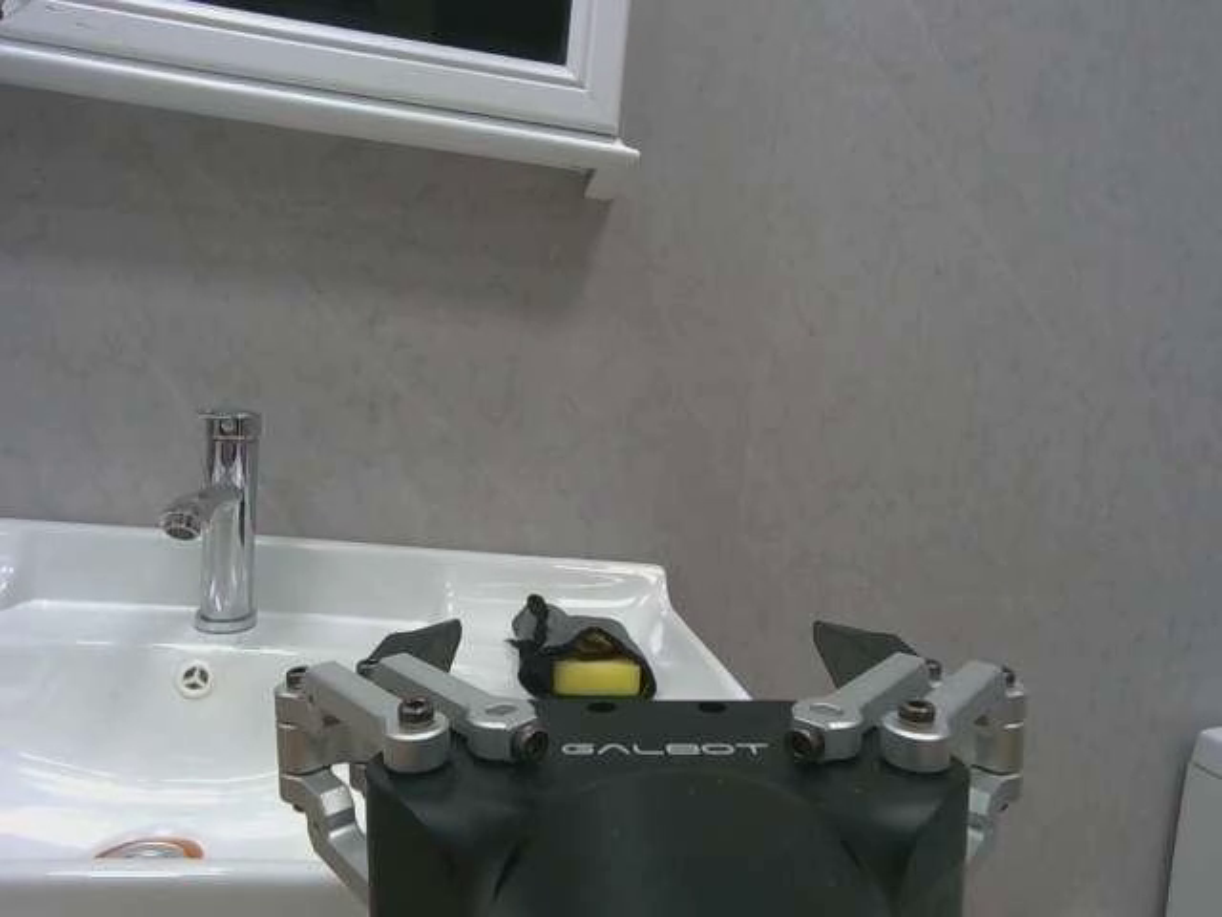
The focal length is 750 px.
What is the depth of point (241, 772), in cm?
58.7
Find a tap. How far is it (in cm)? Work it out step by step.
Position in the image: (226, 612)
Endpoints: (205, 631), (211, 411)
Span in the image = √((211 − 205)² + (631 − 411)²) = 220 px
Actual span ≈ 19.2 cm
Depth = focal length × actual span / span in the image = 750 × 19.2 / 220 = 65.5 cm
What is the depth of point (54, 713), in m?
0.575
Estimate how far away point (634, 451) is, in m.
0.766
